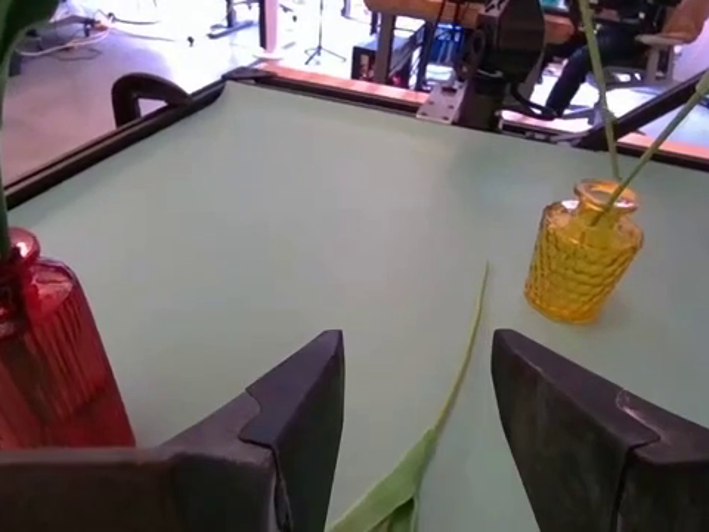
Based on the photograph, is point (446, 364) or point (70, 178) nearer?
point (446, 364)

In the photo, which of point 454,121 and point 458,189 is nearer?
point 458,189

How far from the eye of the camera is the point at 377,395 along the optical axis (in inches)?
11.59

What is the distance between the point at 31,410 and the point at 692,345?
0.420 metres

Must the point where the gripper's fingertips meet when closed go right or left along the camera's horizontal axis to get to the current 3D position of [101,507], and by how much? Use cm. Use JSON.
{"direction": "left", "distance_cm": 3.4}

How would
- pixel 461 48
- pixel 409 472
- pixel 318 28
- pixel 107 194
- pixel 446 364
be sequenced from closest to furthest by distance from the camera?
pixel 409 472, pixel 446 364, pixel 107 194, pixel 461 48, pixel 318 28

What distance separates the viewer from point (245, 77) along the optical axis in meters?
0.732

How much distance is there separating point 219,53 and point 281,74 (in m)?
3.244

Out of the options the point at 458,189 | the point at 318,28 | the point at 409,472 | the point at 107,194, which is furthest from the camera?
the point at 318,28

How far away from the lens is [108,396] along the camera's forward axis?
22.2 centimetres

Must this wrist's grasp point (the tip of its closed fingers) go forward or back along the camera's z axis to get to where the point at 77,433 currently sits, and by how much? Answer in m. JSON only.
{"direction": "forward", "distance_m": 0.101}

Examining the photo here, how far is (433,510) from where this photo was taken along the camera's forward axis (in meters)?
0.238

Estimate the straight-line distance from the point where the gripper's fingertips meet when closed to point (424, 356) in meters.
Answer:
0.222

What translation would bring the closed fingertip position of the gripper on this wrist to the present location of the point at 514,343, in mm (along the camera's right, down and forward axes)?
(18, -5, -14)

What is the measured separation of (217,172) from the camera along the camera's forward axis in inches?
19.92

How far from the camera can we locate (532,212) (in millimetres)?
494

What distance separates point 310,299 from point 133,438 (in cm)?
15.1

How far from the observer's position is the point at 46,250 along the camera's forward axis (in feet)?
1.251

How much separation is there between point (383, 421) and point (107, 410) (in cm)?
14.5

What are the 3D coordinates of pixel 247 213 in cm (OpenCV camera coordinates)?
(-9.9, -4.9, 44.9)

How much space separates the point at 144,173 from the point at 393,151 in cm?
27.8

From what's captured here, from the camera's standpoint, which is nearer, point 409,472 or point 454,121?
point 409,472

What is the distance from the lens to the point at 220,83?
69.7 cm

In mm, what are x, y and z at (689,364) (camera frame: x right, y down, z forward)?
(246, 72, 338)

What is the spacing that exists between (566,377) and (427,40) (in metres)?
2.740

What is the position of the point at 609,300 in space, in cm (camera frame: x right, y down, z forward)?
(21.3, 2.9, 38.9)

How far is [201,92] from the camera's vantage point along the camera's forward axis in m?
0.651
